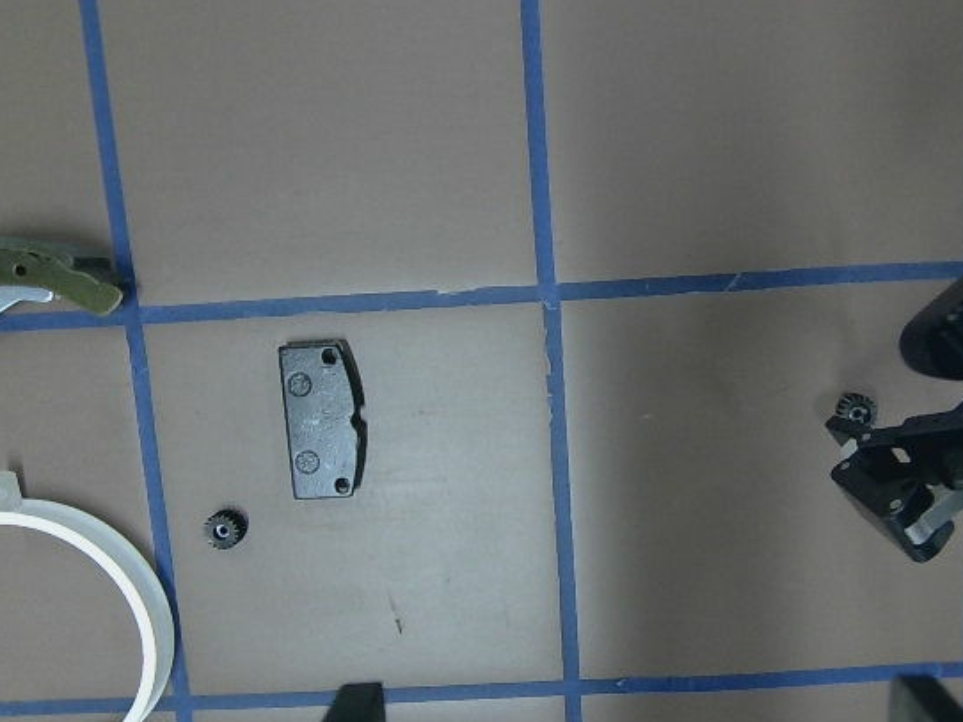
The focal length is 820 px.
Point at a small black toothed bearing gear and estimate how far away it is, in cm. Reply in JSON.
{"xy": [226, 529], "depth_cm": 47.9}
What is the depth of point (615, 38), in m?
0.441
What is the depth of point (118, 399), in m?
0.476
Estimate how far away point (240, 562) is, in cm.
49.1
